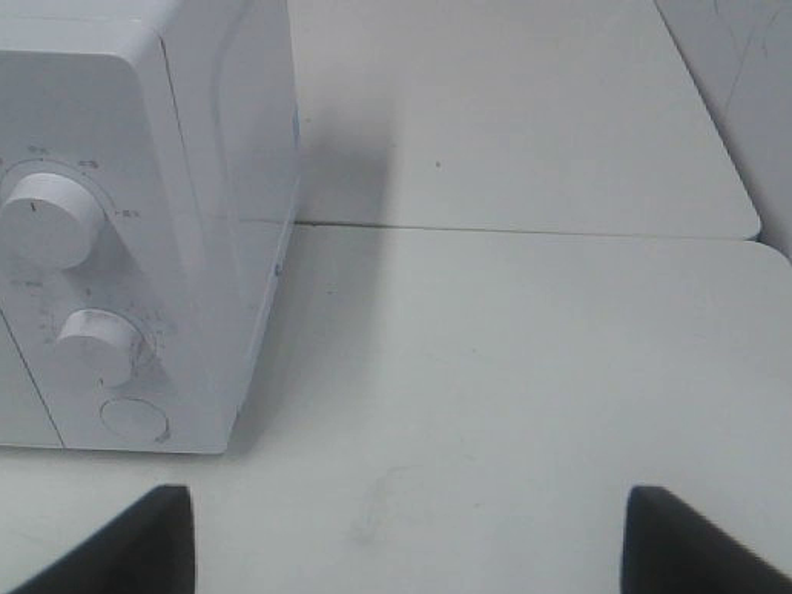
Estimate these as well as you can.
**In order to align with the round button near (54, 221), should the arm translate left or right?**
left

**How far forward is the round button near (54, 221), measured from the fingertips along where the gripper points in inches?**
roughly 8.1 inches

**Find how much the round button near (54, 221) is above or below the end effector axis, per the wrist camera. Give it in inches.**
0.2 inches up

